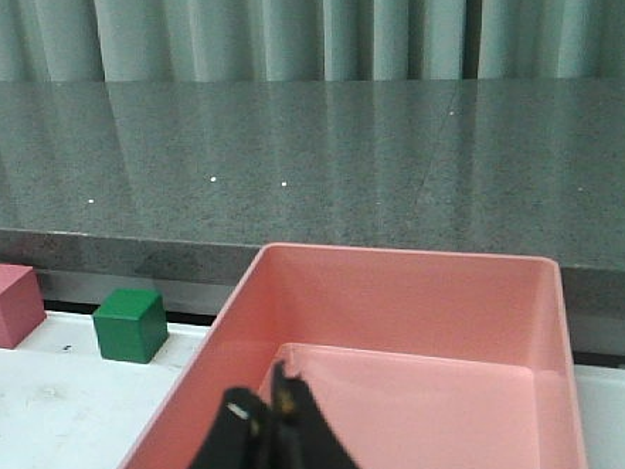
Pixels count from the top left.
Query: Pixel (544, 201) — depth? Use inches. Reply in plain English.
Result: Measured from the camera, pixel (544, 201) is 27.1 inches away.
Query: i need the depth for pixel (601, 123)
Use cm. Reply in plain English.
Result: The z-distance from the camera to pixel (601, 123) is 89.9 centimetres.
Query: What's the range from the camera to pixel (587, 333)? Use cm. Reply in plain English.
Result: Pixel (587, 333) appears at a camera distance of 60.3 centimetres.
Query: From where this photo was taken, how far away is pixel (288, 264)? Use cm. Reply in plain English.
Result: The camera sees pixel (288, 264) at a depth of 60.8 centimetres.
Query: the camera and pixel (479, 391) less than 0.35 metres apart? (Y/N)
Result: N
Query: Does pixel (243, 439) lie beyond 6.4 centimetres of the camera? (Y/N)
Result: Y
